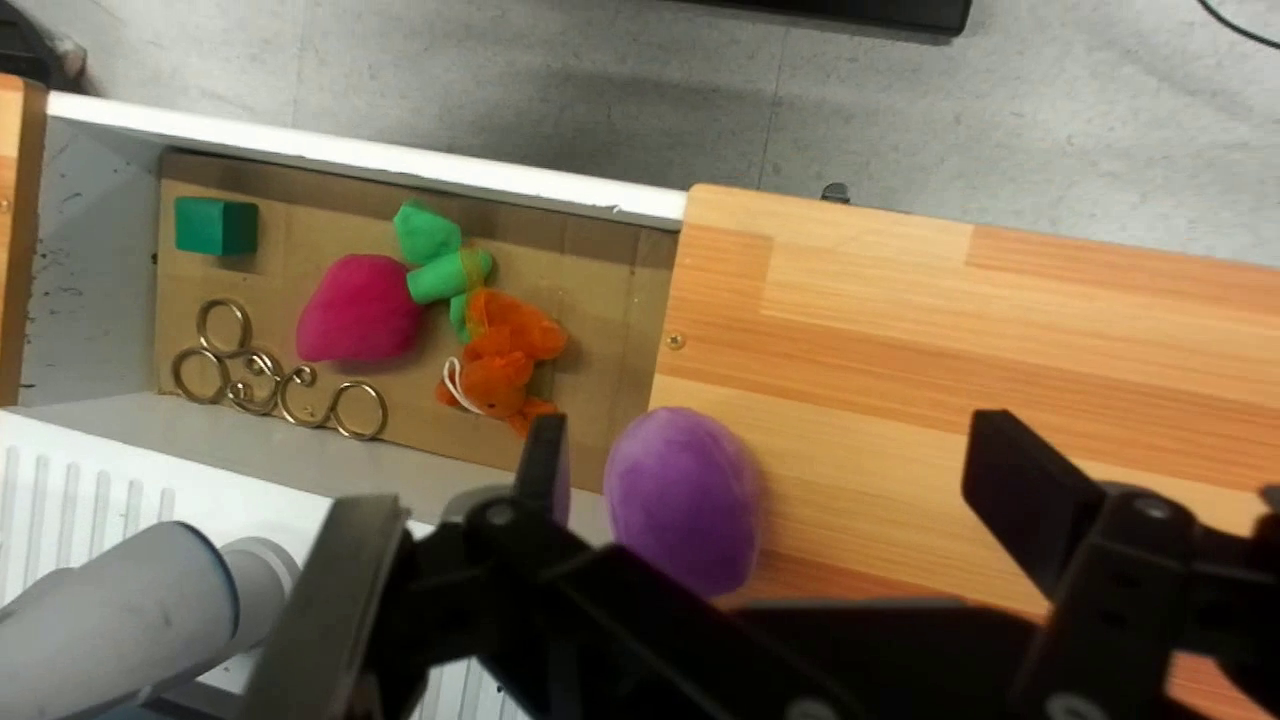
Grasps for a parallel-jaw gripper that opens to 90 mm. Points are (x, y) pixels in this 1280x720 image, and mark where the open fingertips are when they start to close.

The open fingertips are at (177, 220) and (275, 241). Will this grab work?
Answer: Yes

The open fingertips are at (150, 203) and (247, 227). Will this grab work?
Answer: No

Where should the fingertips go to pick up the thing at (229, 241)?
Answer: [[196, 178], [256, 272]]

